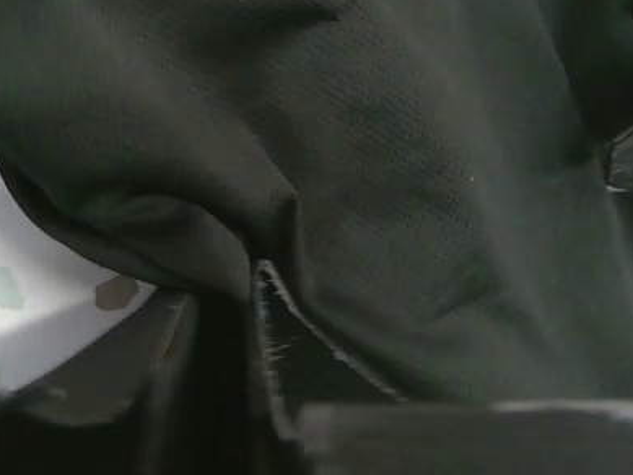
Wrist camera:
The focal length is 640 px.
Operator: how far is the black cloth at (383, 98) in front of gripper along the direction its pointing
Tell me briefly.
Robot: Still 1.7 inches.
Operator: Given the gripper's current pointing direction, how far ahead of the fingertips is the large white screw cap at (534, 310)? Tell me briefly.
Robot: There isn't a large white screw cap in this view.
